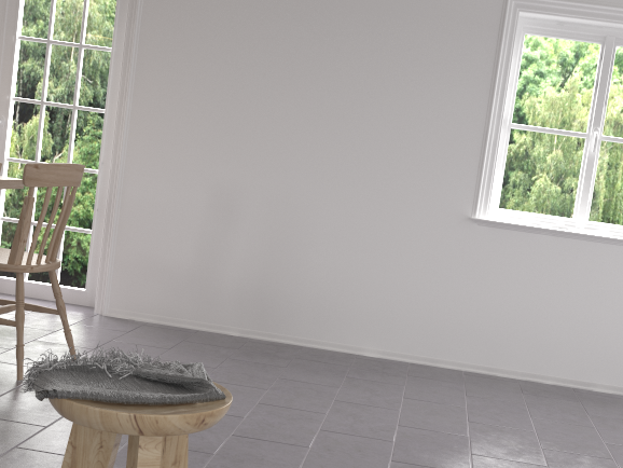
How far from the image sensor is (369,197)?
5.33 meters

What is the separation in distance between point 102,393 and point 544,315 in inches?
140

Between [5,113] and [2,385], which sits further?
[5,113]

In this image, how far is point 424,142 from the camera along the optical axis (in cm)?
527

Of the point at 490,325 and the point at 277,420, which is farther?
the point at 490,325

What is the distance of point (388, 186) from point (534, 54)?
111 cm

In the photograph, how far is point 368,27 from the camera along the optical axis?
5.28 metres

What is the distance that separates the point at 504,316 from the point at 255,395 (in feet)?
5.60

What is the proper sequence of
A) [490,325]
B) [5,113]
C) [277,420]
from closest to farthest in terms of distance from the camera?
[277,420], [490,325], [5,113]

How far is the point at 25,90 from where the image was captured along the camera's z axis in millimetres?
5796

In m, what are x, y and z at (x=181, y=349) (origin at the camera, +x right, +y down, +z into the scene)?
(-0.67, 0.60, 4.94)

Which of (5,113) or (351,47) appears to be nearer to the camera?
(351,47)

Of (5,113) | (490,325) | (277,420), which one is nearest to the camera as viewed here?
(277,420)

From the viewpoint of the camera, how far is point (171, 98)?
5.45 m

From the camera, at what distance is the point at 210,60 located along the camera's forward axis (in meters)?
5.41

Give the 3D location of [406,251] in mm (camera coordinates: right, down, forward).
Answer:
(534, 100, 5324)

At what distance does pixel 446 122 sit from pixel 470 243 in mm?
679

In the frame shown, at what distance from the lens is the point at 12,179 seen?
4.94m

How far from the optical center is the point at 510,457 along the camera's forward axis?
3736 mm

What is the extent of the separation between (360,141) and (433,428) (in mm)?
1878

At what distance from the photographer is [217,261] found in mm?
5476

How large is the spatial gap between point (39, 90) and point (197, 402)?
13.1 ft

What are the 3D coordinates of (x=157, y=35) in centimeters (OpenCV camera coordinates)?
(-86, -111, 544)
